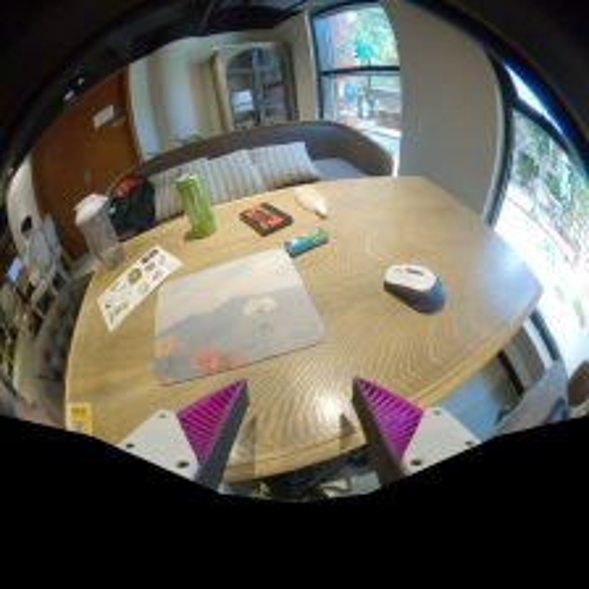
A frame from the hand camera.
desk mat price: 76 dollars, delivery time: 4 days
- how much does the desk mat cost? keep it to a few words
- 76 dollars
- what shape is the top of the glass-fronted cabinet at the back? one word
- arched
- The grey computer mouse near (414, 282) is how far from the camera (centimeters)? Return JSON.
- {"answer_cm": 31.3}
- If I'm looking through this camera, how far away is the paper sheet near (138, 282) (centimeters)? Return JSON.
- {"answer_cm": 42.2}
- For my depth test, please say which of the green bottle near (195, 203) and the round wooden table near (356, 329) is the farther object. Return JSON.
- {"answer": "green bottle"}
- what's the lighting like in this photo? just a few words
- bright daylight from the windows
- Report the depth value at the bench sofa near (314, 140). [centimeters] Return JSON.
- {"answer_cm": 129.9}
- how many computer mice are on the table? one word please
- one
